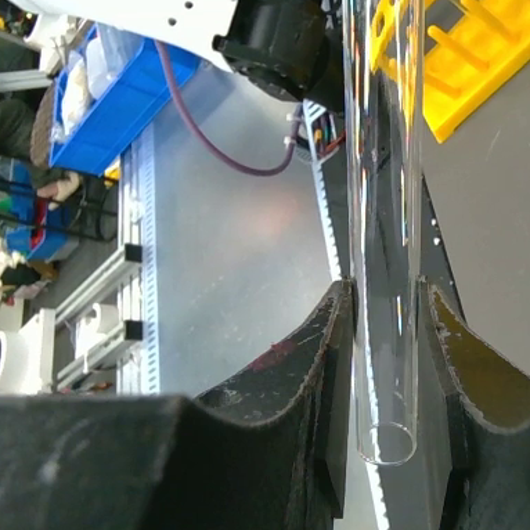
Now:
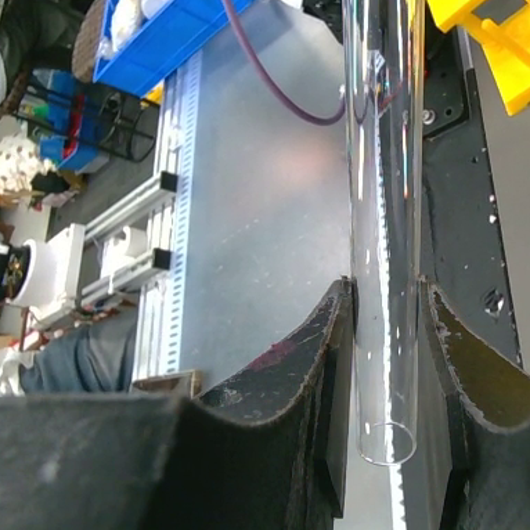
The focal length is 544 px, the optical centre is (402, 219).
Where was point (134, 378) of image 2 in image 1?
hidden
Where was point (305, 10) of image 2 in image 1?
[239, 73]
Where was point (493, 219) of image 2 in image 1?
[437, 241]
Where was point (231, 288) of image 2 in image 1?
[204, 348]
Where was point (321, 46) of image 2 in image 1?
[263, 103]
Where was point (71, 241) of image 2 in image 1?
[41, 326]
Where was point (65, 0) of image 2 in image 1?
[19, 93]
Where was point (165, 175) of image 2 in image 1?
[129, 247]
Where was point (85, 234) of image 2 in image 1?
[55, 318]
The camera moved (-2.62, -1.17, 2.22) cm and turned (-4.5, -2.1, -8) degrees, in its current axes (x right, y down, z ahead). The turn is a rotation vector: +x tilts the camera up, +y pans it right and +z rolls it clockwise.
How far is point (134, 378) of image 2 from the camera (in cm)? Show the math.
Match in image 1: hidden, so can't triangulate
Estimated depth ≈ 74.3 cm
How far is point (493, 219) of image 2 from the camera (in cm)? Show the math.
Match in image 1: (437, 241)
Lens distortion: small
Without the rotation = (437, 241) rotated by (4.5, 2.1, 8) degrees = (457, 204)
Parallax in x = 457 − 493 = -36 px
Pixels from centre = 457 − 402 = 55 px
Depth = (focal length × move right − pixels from centre × move ahead) ÷ parallax = (544 × (-2.62) − 55 × 2.22) ÷ (-36) = (-1425.28 − 122.1) ÷ (-36) = -1547.38 ÷ (-36) = 43.0 cm
